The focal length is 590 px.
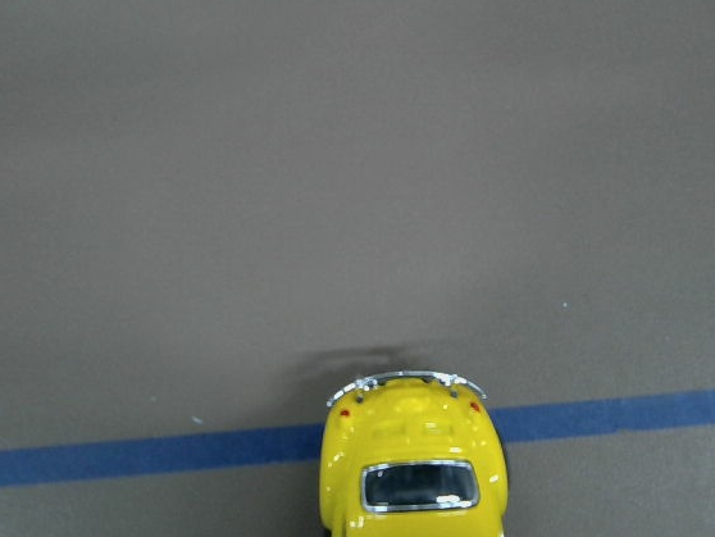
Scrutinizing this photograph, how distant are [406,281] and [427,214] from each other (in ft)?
0.074

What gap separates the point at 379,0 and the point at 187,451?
0.158 m

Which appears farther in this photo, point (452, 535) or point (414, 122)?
point (414, 122)

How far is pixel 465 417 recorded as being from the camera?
14.1cm

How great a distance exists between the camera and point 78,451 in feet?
0.593

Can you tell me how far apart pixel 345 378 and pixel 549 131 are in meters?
0.104

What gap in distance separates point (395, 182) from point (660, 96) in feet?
0.306

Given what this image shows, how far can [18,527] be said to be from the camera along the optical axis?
178 mm

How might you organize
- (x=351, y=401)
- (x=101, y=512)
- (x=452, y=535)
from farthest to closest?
(x=101, y=512) > (x=351, y=401) > (x=452, y=535)

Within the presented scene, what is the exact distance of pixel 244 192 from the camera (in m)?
0.190

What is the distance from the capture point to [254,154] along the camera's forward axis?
0.192 m

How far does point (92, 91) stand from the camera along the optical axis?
195 millimetres

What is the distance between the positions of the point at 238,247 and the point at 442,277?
0.065m

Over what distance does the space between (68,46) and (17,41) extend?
1.7 cm

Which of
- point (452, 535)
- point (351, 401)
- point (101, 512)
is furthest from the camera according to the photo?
point (101, 512)

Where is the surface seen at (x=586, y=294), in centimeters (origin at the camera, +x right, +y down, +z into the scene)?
(7.2, 0.8, 18.6)

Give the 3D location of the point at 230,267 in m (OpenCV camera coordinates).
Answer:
(-0.040, 0.000, 0.187)

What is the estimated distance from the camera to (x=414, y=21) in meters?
0.197

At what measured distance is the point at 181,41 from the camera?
0.196m

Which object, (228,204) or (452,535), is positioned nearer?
(452,535)

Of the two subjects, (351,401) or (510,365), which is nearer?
(351,401)

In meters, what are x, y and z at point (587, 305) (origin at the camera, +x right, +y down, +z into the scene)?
(0.073, 0.012, 0.186)

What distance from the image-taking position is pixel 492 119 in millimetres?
193
